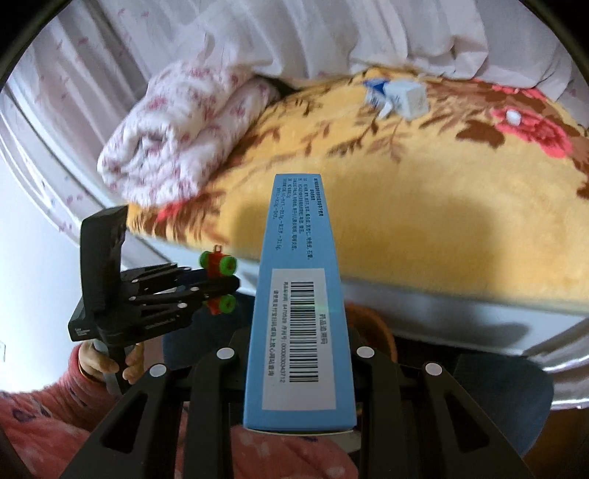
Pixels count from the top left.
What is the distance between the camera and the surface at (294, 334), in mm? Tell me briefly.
The surface at (294, 334) has a depth from the camera of 76 mm.
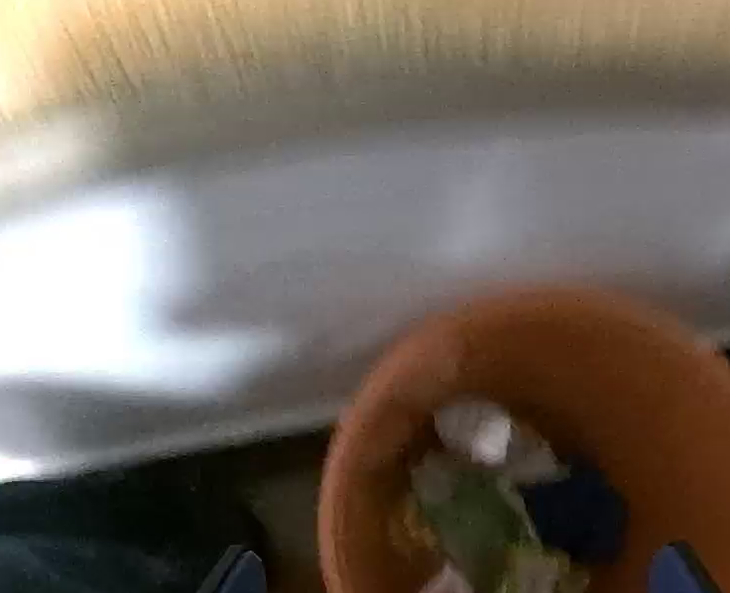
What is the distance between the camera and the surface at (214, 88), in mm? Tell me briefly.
The surface at (214, 88) has a depth from the camera of 105 mm.
